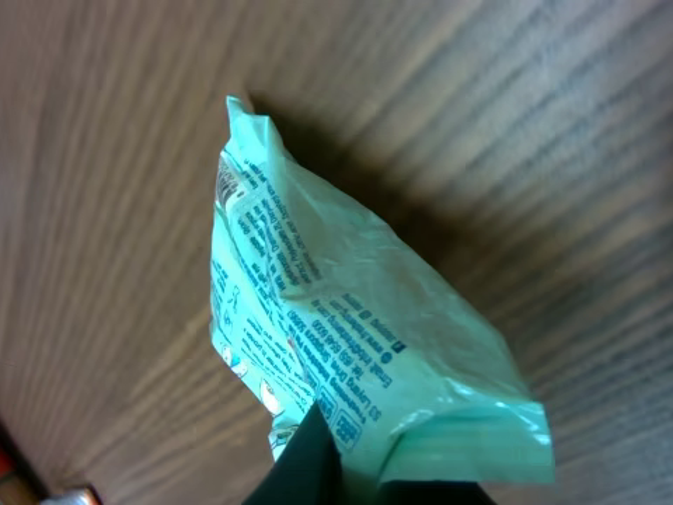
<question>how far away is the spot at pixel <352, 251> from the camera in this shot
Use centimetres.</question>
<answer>9.4 cm</answer>
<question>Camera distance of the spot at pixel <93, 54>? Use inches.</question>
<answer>7.3 in</answer>
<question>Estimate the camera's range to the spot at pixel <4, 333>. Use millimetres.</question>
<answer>308 mm</answer>
